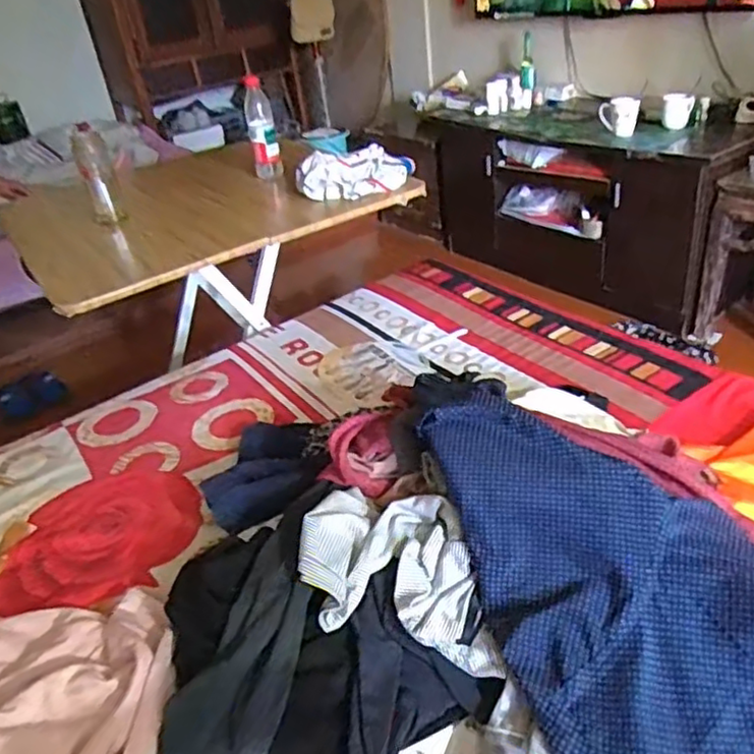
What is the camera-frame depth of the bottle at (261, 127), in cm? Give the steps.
Edge pixels: (249, 73), (271, 180)
Physical span across the view ≈ 26.2 cm
Span in pixels = √((271 − 249)² + (180 − 73)²) = 109 px
Focal length ≈ 660 px
Distance = focal length × physical span ÷ span in pixels = 660 × 26.2 ÷ 109 = 158.6 cm
